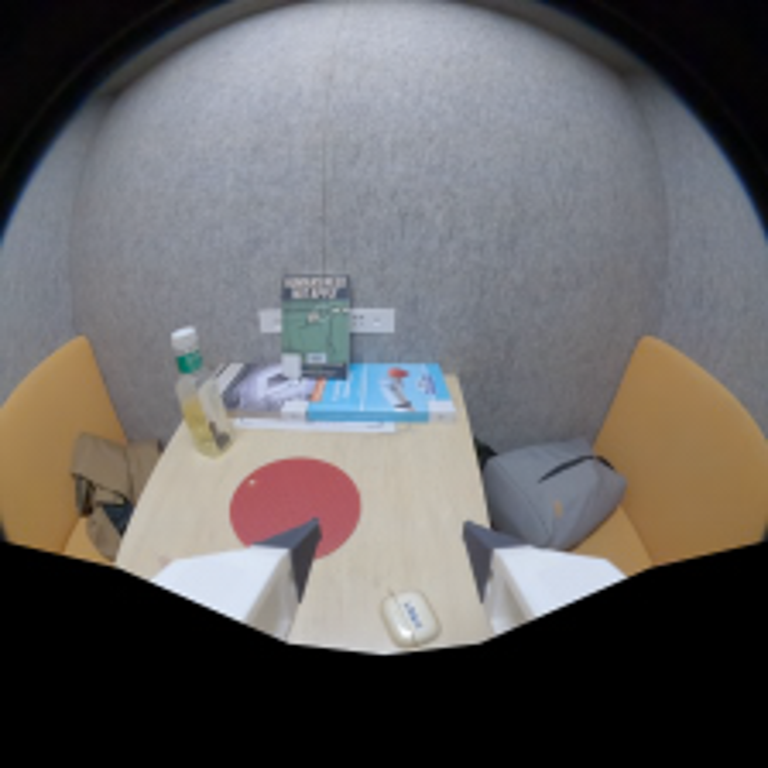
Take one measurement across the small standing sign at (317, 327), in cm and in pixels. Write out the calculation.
Physical size ≈ 13.4 cm
Edge pixels: (282, 327), (348, 327)
Size in the image = 348 − 282 = 66 px
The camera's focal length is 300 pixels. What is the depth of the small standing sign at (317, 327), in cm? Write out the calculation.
Depth = focal length × physical size / size in the image = 300 × 13.4 / 66 = 60.9 cm
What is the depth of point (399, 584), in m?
0.265
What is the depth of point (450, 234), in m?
0.530
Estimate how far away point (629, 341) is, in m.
0.636
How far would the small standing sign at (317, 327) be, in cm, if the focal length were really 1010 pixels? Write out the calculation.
Depth = focal length × physical size / size in the image = 1010 × 13.4 / 66 = 205.1 cm
